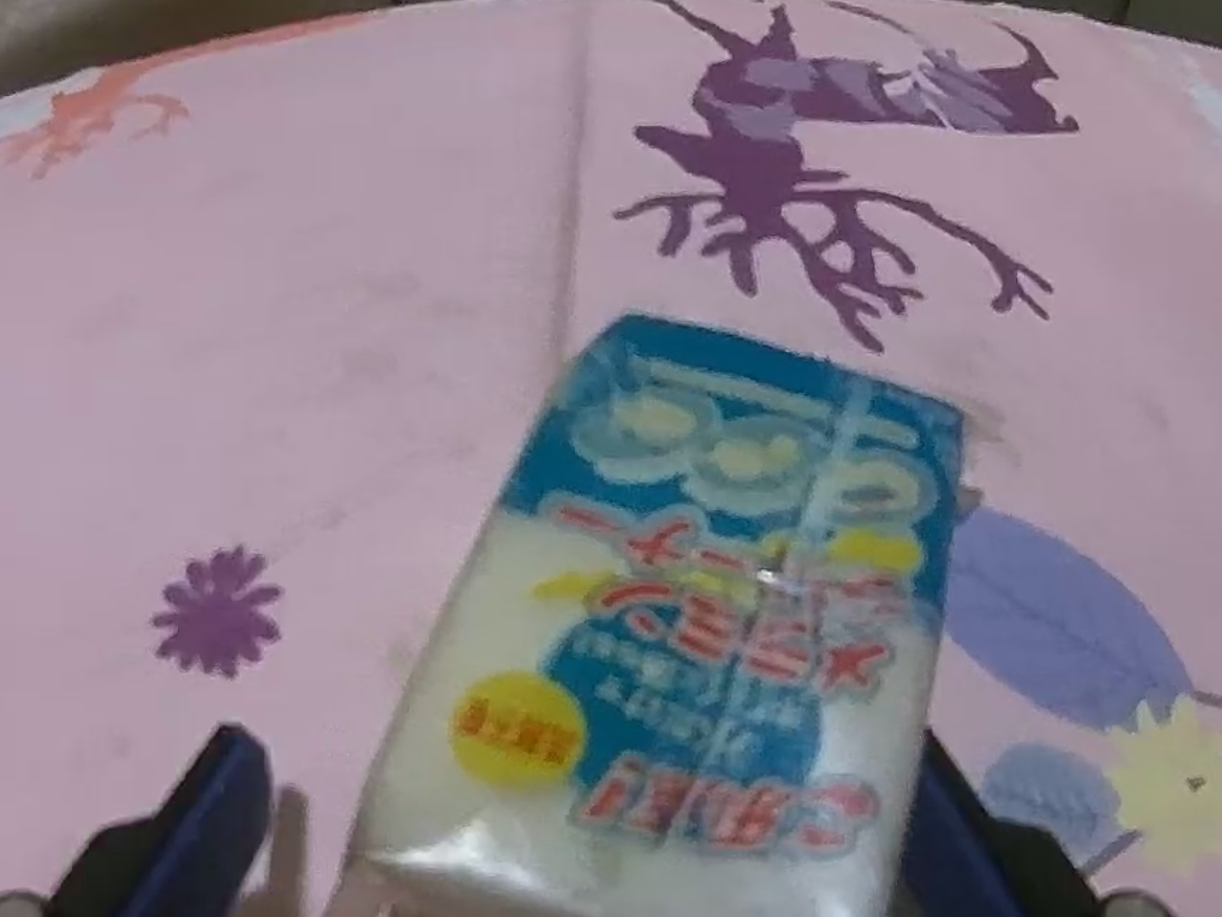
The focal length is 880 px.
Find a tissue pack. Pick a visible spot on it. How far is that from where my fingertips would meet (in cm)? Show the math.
Where the fingertips would meet: pixel (568, 753), depth: about 13.1 cm
Tissue pack: pixel (673, 645), depth: about 8.9 cm
Ahead = object depth - fingertip depth = 8.9 - 13.1 = -4.2 cm
Right of the fingertips: about 1.1 cm
Down from the fingertips: about -2.3 cm
Straight-line distance = sqrt(ahead^2 + right^2 + down^2) = sqrt((-4.2)^2 + 1.1^2 + (-2.3)^2) = 4.9 cm
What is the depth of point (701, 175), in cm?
21.9
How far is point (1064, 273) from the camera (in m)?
0.193
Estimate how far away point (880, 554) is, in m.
0.098
